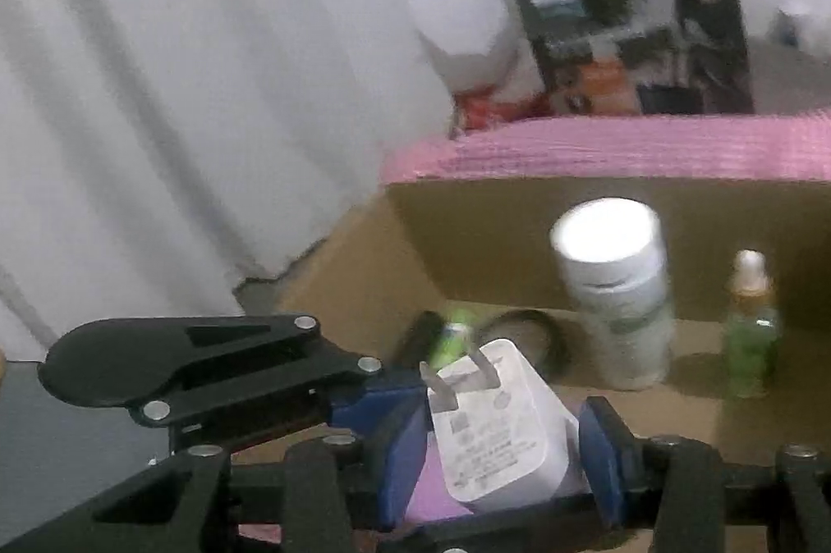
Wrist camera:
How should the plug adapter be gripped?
By its body, avoiding the metal prongs.
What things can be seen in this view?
A white plug adapter held in a gripper, a white bottle, a small green bottle, a black ring-shaped item, a box, a pink cloth and a pale curtain.
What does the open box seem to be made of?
It seems to be made of brown cardboard.
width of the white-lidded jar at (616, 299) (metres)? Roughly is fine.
About 0.05 m
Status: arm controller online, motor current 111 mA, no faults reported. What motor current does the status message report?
111 mA
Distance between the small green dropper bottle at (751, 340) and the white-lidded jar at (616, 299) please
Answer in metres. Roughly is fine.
About 0.08 m
